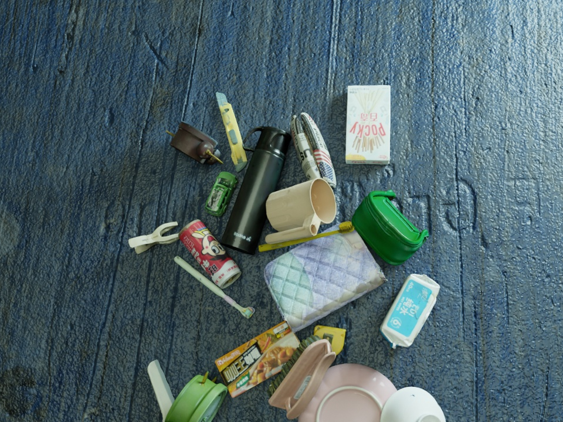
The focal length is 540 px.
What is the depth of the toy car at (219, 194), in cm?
105.3
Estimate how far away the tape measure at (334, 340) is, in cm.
97.5
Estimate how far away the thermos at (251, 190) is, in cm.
103.1
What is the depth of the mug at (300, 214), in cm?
97.4
